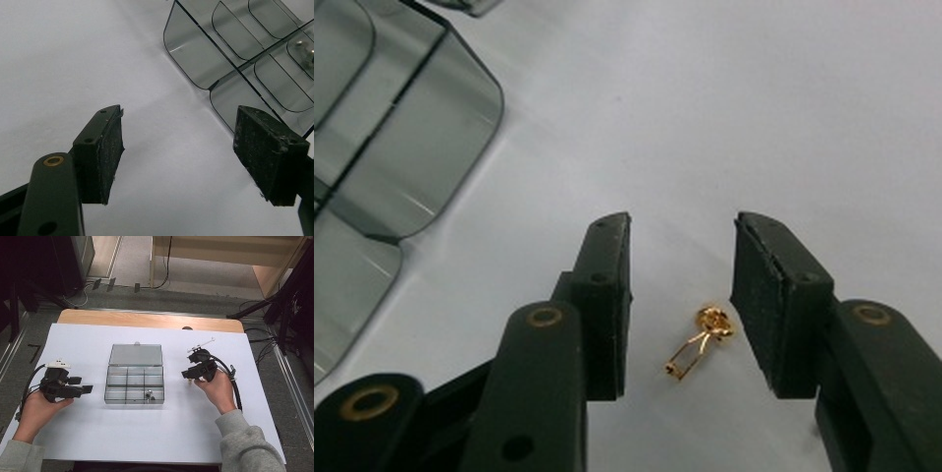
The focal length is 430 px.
[request] Give me the range from the camera to the small gold clip near [701, 341].
[reply] 13 cm from the camera.
[request] Which one's further back, point [825, 289] or point [346, 335]?
[reply] The farther one is point [346, 335].
[request] depth from camera for point [766, 182]
[reply] Roughly 14 cm from the viewpoint.
[request] Distance from camera: which is greater, point [477, 122] or point [923, 173]?
[reply] point [477, 122]
[request] Estimate depth: point [834, 227].
[reply] Point [834, 227] sits about 13 cm away.
[request] What is the depth value of point [703, 231]?
[reply] Around 14 cm.
[request] Taking depth into account, what's the distance between the small gold clip near [701, 341] and point [477, 122]?
[reply] 11 cm or so.
